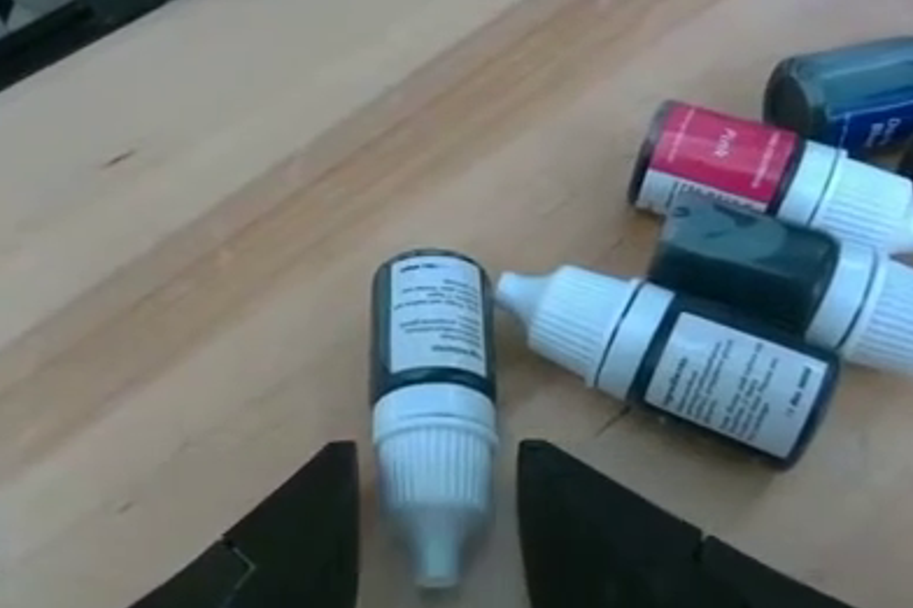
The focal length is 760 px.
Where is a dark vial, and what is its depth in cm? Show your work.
Location: (744, 262)
Edge pixels: (662, 230), (828, 290)
Span in the image = sqrt((828 - 662)^2 + (290 - 230)^2) = 177 px
True span: about 2.4 cm
Distance = focal length * true span / span in the image = 760 * 2.4 / 177 = 10.3 cm
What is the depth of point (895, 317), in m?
0.103
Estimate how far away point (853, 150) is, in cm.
12.9
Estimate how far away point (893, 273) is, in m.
0.106
